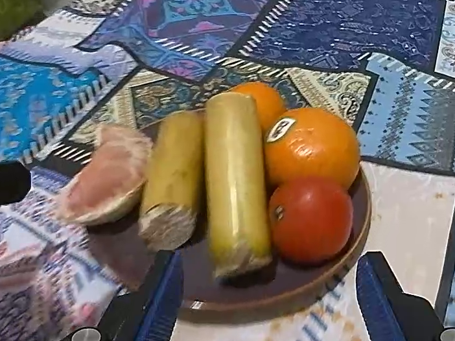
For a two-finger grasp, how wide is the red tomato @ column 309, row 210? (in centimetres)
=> 4.5
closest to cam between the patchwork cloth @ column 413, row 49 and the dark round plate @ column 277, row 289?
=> dark round plate
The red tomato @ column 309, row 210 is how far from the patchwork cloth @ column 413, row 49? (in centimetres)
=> 26.5
